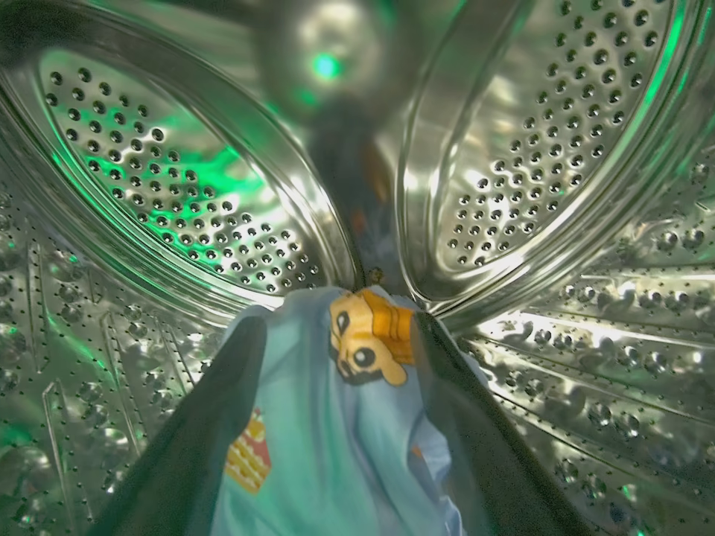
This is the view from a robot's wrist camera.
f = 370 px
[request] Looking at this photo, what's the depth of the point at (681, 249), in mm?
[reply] 218 millimetres
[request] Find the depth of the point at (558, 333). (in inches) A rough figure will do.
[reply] 10 inches
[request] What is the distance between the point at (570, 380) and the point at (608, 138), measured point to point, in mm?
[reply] 162 millimetres
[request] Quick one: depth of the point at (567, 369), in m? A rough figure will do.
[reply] 0.25 metres
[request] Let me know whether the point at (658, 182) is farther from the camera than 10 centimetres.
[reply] yes
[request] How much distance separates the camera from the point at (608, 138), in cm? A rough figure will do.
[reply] 24 centimetres
